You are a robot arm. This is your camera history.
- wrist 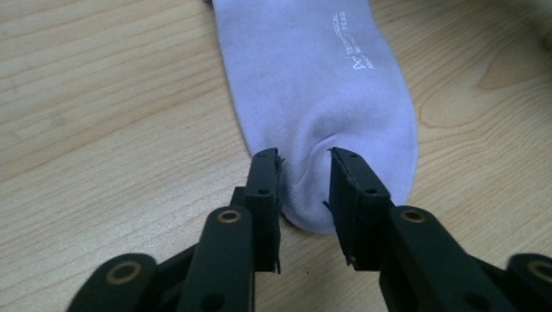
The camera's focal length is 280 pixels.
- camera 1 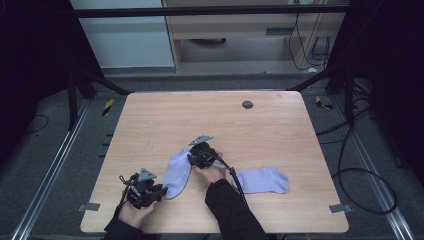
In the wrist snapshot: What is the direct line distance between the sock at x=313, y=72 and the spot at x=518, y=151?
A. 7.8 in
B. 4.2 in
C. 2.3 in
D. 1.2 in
B. 4.2 in
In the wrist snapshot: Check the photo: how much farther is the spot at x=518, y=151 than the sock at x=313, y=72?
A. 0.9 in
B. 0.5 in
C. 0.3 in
A. 0.9 in
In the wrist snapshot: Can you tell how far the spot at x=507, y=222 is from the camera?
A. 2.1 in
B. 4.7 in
B. 4.7 in
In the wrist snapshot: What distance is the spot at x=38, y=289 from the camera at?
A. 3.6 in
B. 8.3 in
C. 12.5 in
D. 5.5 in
A. 3.6 in
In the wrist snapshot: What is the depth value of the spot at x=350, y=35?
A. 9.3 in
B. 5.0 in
B. 5.0 in
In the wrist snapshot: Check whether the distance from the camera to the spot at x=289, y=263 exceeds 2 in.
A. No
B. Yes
B. Yes
